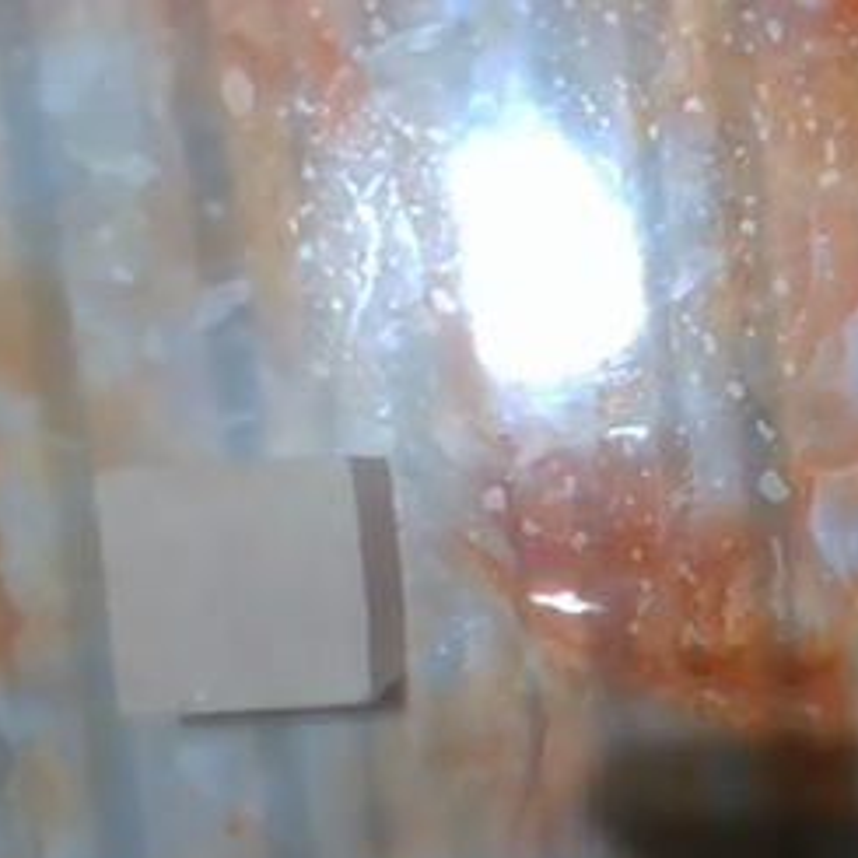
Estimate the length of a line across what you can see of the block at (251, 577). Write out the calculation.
Actual size ≈ 5.7 cm
Opposite edges: (243, 463), (261, 711)
Apparent size = √((261 − 243)² + (711 − 463)²) = 249 px
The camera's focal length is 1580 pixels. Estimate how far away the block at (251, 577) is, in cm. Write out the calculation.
Distance = focal length × actual size / apparent size = 1580 × 5.7 / 249 = 36.2 cm
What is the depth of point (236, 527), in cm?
35.9
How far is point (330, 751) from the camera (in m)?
0.42
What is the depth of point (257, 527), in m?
0.36
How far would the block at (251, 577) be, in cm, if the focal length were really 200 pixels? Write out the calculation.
Distance = focal length × actual size / apparent size = 200 × 5.7 / 249 = 4.6 cm
